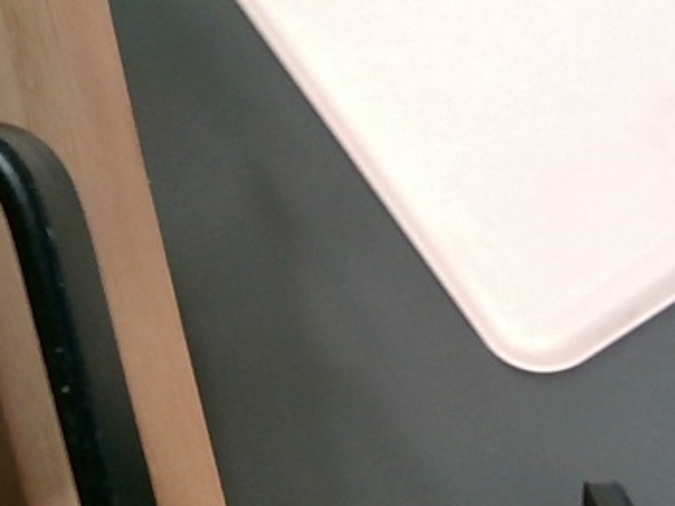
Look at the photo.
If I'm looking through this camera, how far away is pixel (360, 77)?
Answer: From the lens, pixel (360, 77) is about 377 mm away.
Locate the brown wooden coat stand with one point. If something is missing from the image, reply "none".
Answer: none
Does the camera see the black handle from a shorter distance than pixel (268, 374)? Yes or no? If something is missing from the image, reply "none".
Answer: Yes.
